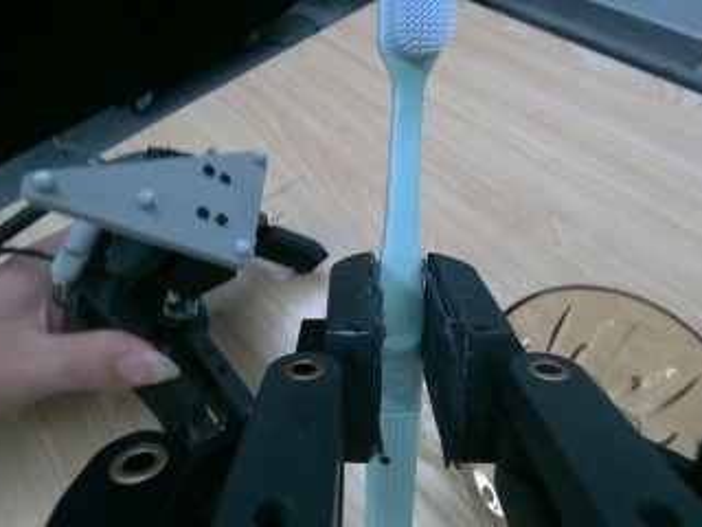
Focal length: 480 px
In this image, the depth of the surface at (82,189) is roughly 14.3 centimeters.
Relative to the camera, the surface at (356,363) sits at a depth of 7.6 centimeters.
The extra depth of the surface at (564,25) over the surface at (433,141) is 109.2 centimeters.
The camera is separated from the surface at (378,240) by 31.0 centimeters.
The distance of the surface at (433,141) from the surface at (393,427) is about 29.1 centimeters.
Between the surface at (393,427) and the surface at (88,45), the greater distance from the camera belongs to the surface at (88,45).
